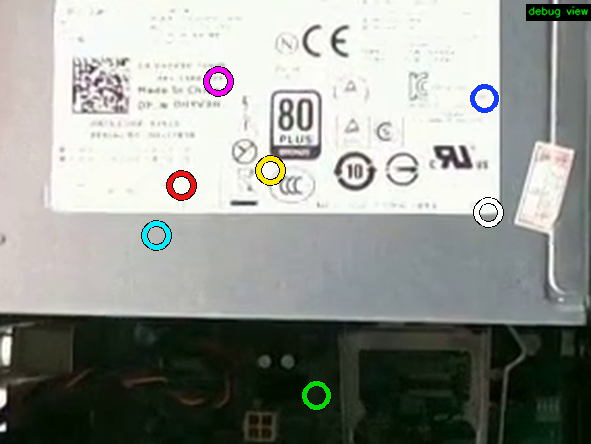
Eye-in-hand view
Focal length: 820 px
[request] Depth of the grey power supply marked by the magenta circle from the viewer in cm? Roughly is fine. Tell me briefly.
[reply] Around 15 cm.
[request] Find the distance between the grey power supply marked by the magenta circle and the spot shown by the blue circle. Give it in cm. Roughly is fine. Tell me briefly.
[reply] Around 5 cm.
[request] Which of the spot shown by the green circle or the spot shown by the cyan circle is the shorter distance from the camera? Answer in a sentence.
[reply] The spot shown by the cyan circle is the nearer one.
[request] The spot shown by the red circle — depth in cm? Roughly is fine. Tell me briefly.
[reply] Close to 15 cm.
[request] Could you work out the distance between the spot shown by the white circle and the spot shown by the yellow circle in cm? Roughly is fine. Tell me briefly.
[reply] Estimated: 4 cm.
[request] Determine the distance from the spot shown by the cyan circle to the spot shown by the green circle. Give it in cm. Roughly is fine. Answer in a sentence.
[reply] It's about 14 cm.
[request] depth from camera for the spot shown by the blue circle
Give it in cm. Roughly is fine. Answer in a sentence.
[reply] Its depth is about 14 cm.
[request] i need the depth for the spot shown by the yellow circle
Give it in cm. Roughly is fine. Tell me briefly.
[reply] Roughly 14 cm.
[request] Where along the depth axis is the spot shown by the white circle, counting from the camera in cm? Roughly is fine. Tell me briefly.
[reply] Somewhere near 14 cm.
